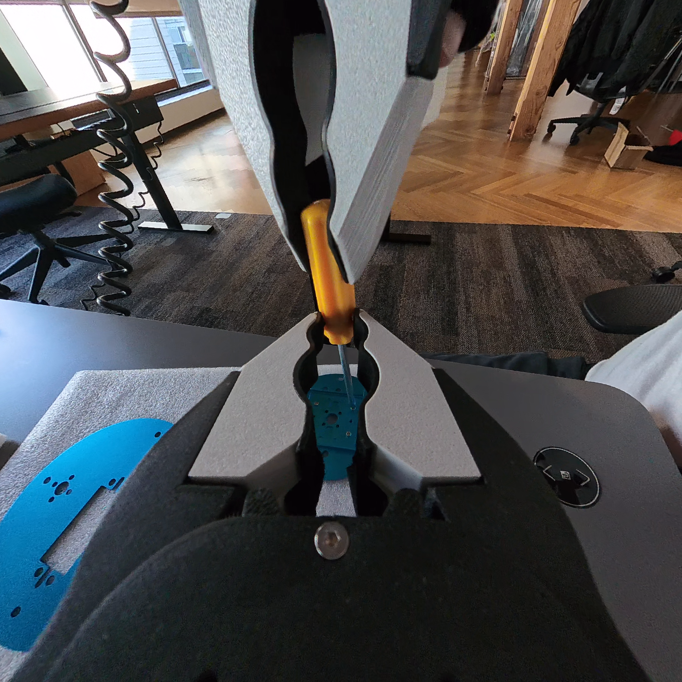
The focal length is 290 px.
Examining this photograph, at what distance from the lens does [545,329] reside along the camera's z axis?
117.4 cm

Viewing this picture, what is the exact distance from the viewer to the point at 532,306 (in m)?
1.266

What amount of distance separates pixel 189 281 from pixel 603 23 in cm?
355.7

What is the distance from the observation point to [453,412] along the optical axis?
8.0 centimetres

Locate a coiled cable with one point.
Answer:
(113,196)

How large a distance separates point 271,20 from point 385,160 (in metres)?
0.050

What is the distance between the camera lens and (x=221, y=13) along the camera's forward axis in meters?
0.079

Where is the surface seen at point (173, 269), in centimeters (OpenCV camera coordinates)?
(-96.7, -41.2, 165.6)

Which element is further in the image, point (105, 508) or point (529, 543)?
point (105, 508)

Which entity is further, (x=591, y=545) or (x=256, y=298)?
(x=256, y=298)

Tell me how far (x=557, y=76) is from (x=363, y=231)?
384.3 centimetres

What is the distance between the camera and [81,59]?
2.979 meters

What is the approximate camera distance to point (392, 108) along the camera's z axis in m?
0.069

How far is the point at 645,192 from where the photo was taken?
1899mm

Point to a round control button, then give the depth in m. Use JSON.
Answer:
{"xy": [564, 483], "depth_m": 0.172}

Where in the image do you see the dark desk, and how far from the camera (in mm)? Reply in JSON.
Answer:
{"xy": [575, 417], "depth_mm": 199}

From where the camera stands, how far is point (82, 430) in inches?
8.57

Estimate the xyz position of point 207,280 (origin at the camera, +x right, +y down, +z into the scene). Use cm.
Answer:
(-72.5, -33.0, 155.9)

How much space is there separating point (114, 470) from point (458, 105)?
523.0 cm

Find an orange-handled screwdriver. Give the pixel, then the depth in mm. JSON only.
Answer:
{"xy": [329, 291], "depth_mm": 120}

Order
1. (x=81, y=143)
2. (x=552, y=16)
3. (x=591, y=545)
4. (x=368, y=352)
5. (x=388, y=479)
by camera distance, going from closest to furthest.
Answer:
(x=388, y=479)
(x=368, y=352)
(x=591, y=545)
(x=81, y=143)
(x=552, y=16)
